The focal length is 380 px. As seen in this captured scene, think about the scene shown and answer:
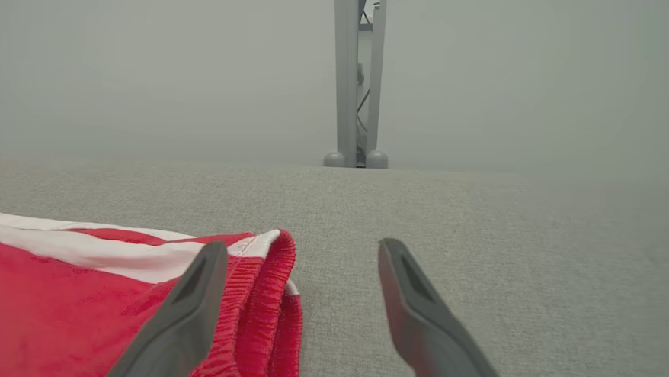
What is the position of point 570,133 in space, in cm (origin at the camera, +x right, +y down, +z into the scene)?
(37.0, -8.6, 63.6)

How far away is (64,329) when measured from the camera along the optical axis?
7.65 inches

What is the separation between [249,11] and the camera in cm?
58.2

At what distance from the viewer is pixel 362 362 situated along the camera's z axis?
0.198 metres

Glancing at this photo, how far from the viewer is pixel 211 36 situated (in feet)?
1.980

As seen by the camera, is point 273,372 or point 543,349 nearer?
point 273,372

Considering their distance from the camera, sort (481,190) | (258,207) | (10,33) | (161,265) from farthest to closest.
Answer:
(10,33)
(481,190)
(258,207)
(161,265)

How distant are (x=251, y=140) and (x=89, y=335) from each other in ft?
1.743

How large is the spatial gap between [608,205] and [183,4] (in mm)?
604

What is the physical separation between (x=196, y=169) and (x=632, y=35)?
1.978 ft

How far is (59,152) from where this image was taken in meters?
0.730

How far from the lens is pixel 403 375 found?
7.58 inches

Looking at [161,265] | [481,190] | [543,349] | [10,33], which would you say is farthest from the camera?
[10,33]

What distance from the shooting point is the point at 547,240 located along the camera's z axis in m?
0.294

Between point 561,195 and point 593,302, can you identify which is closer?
point 593,302

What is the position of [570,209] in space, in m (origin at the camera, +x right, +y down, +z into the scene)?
(0.196, 0.018, 0.332)

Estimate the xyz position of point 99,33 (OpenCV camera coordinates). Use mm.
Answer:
(-393, -260, 608)

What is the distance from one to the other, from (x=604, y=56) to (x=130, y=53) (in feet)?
2.384

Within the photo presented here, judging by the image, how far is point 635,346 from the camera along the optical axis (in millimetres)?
212

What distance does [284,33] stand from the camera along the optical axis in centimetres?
59.6

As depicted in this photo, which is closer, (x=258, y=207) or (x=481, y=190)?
(x=258, y=207)

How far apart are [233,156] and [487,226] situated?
1.704 ft

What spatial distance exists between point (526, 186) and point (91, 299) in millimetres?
368
